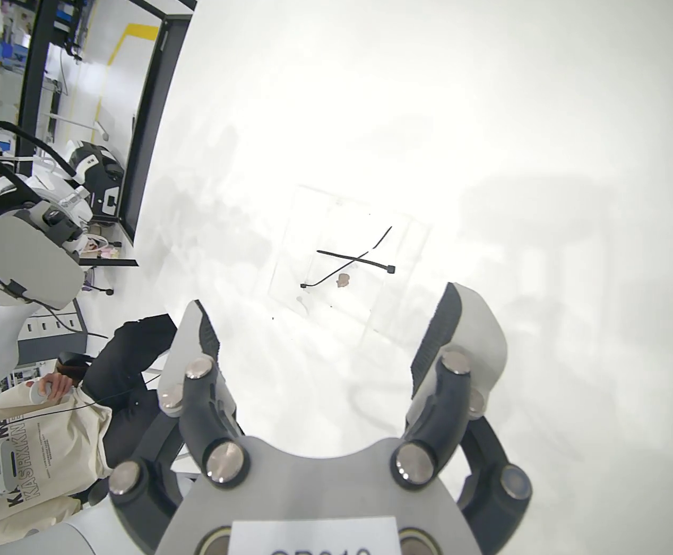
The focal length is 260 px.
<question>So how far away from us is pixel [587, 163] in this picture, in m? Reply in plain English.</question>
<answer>The depth is 0.137 m.</answer>
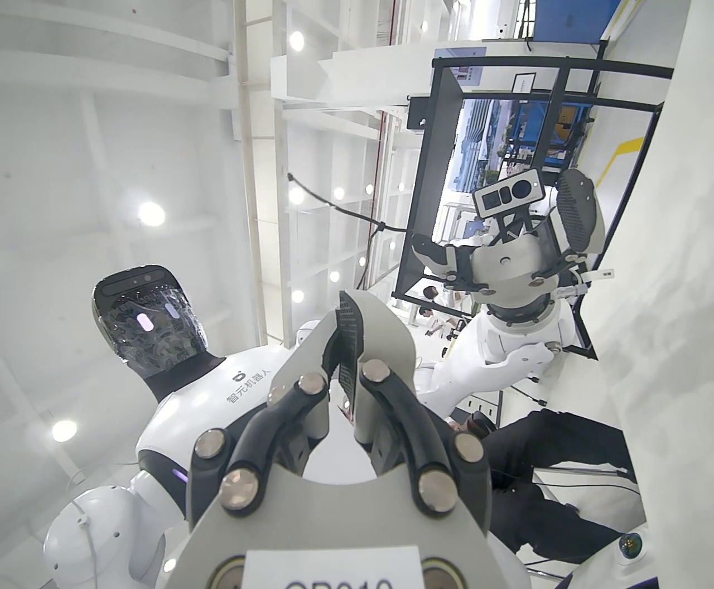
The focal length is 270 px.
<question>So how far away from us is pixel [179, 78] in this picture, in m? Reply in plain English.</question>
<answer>The depth is 2.420 m.</answer>
